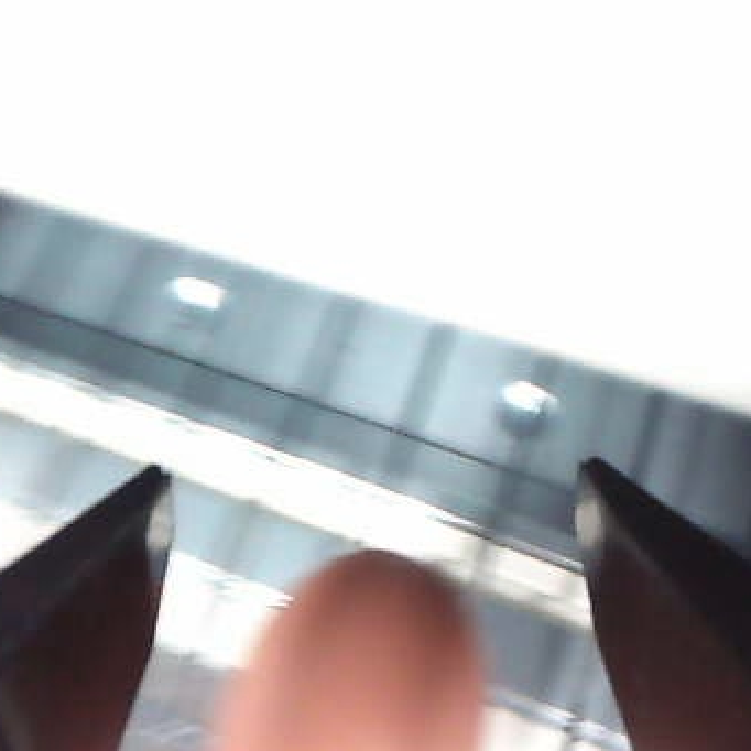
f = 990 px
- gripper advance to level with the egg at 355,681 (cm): 2
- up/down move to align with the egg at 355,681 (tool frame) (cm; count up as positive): -5
